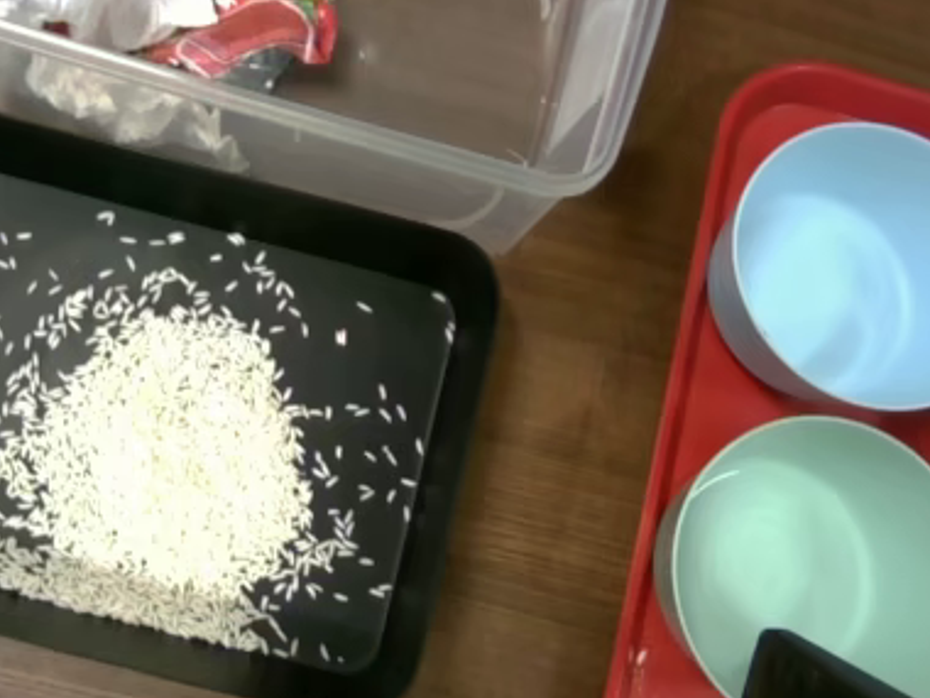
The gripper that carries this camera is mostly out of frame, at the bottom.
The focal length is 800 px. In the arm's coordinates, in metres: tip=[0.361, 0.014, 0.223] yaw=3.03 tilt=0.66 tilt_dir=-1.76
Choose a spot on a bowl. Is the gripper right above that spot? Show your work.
Bowl: at (865, 280)
Where the gripper would land: (329, 585)
Gap right in the image ~ 0.242 m
Gap up in the image ~ 0.137 m
Image right, in the arm's axes = (cos(yaw), sin(yaw)) = (cos(3.03), sin(3.03)) = (-0.994, 0.111)
Image up, in the arm's axes = (-sin(yaw), cos(yaw)) = (-0.111, -0.994)
Move = gap right * image right + gap up * image up = 0.242 * (-0.994, 0.111) + 0.137 * (-0.111, -0.994) = (-0.256, -0.109) m
Target = tip + move = (0.361, 0.014) + (-0.256, -0.109) = (0.105, -0.095) m
Length of the move = sqrt((-0.256)**2 + (-0.109)**2) = 0.278 m
Lined up (within 0.02 m)? 0.278 >= 0.02, so no
